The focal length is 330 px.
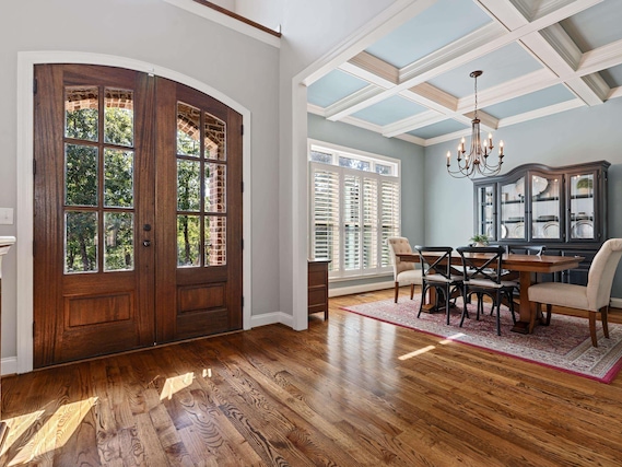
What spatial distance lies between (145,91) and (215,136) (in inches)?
26.9

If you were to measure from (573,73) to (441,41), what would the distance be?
1.66m

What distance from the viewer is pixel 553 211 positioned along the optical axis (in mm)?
4596

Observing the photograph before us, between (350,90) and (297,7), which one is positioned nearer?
(297,7)

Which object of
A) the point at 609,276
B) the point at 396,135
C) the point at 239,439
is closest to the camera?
the point at 239,439

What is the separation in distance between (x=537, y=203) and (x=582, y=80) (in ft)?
5.55

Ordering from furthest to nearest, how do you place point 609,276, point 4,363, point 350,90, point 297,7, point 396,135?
point 396,135
point 350,90
point 297,7
point 609,276
point 4,363

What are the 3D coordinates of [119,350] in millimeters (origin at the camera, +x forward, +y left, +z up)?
(2795, 1591, -977)

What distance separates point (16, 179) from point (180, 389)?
6.28ft

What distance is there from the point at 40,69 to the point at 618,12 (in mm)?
4862

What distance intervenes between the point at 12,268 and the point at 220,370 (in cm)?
165

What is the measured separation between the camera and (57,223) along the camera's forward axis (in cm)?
257

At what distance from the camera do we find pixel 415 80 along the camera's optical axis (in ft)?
12.9

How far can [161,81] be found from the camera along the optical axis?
2.98 meters

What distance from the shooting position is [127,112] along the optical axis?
2.85 m

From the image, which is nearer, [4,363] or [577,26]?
[4,363]

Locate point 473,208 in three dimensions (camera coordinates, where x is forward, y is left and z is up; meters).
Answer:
(5.63, -2.87, 0.44)

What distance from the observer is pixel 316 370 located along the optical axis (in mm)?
2422

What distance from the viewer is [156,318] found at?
297 cm

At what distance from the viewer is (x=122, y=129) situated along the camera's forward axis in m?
2.83

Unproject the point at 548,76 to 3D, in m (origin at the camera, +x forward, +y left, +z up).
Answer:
(3.91, -2.93, 1.94)

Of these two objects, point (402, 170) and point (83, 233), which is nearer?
point (83, 233)

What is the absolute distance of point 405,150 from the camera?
639 centimetres
